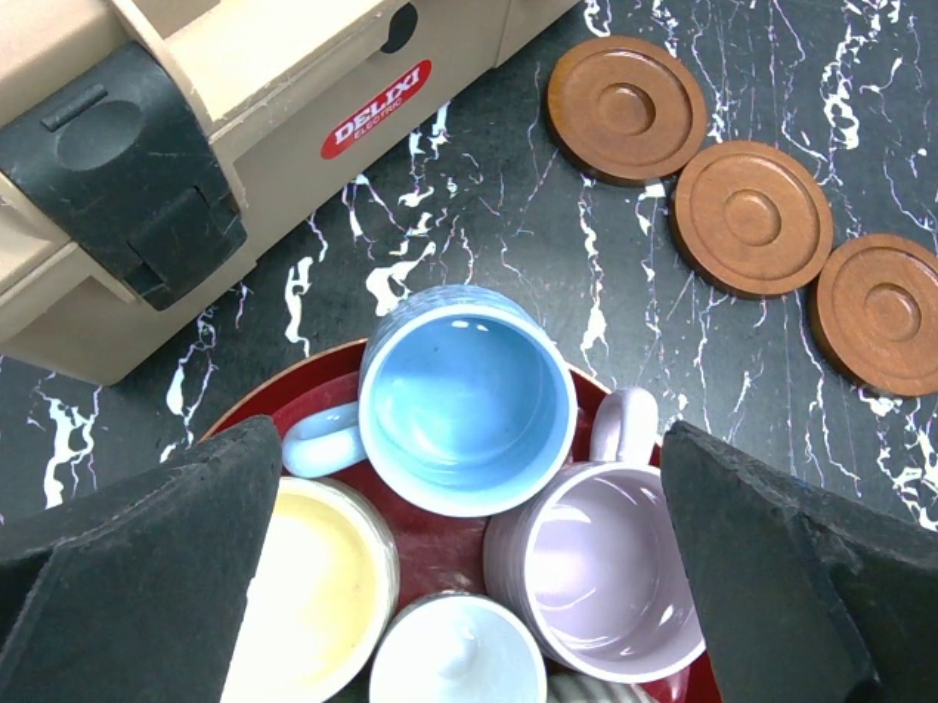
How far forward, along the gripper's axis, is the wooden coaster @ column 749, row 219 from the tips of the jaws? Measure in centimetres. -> About 25.2 cm
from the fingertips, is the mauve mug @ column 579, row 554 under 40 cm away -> Yes
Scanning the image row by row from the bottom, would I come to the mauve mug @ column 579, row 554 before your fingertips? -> Yes
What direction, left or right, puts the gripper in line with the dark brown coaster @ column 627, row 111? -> Right
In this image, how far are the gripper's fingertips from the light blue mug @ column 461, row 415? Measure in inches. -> About 7.2 in
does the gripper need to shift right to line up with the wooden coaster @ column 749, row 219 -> Yes
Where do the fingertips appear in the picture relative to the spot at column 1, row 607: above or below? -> Above
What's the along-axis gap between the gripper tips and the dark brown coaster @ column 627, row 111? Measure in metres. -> About 0.315 m
